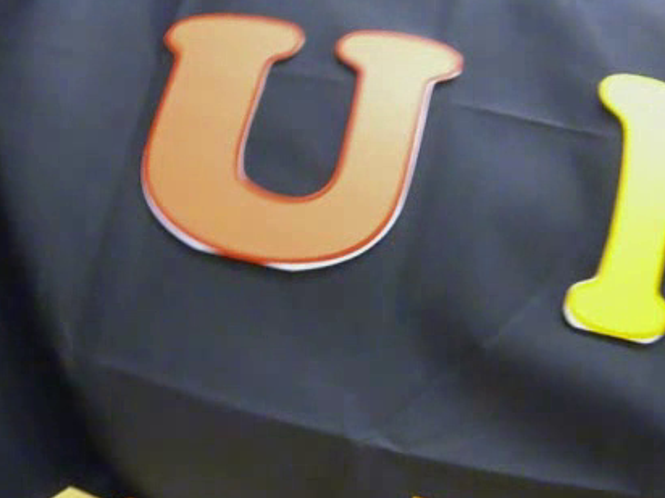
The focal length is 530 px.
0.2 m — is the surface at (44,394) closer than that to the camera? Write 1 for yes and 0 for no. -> 0
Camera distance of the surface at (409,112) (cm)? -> It's about 46.4 cm away.
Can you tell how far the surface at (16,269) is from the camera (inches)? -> Approximately 19.4 in.
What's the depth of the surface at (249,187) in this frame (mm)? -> I'd say 475 mm.
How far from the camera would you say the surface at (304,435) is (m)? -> I'd say 0.441 m.
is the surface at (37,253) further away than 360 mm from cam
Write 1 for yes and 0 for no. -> 1
